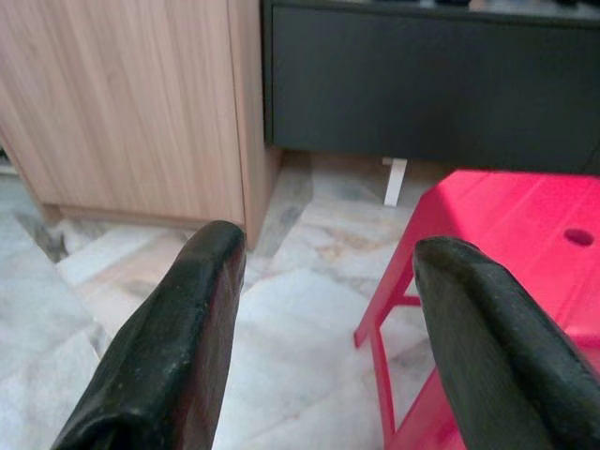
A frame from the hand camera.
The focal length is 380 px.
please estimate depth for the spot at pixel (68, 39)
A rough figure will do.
685 millimeters.

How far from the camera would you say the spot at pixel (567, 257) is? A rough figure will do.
I'd estimate 389 millimeters.

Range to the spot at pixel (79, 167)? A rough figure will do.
Depth: 874 millimeters.

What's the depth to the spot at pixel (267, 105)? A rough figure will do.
895 millimeters.

